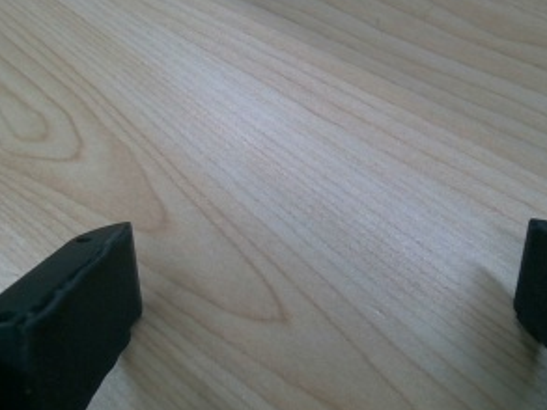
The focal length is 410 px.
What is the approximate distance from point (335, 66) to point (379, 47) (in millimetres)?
18

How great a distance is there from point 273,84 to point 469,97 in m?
0.062

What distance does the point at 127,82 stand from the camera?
0.432 feet

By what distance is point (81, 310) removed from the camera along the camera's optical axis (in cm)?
6.2

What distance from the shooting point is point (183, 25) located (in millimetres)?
144

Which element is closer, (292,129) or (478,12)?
(292,129)

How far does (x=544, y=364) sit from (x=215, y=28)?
0.138 m

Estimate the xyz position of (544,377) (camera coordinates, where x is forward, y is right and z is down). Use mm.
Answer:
(87, 60, 38)

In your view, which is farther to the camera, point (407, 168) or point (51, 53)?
point (51, 53)

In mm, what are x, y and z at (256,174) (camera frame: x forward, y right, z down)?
(114, -5, -9)

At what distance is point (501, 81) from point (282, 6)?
0.079 metres

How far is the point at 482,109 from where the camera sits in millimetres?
122

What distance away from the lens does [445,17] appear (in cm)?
14.1

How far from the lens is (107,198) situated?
112 millimetres

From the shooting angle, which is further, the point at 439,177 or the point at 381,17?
the point at 381,17

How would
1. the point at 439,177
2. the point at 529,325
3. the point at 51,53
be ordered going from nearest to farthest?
the point at 529,325 → the point at 439,177 → the point at 51,53

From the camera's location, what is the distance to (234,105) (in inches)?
4.96

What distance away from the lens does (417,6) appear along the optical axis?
14.4 centimetres

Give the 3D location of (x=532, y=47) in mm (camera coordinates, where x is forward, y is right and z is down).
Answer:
(133, 88, -54)

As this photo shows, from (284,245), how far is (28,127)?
0.086 m

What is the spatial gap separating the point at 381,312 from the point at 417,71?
80mm

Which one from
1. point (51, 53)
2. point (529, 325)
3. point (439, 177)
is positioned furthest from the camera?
point (51, 53)

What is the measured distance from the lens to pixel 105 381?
0.091 metres
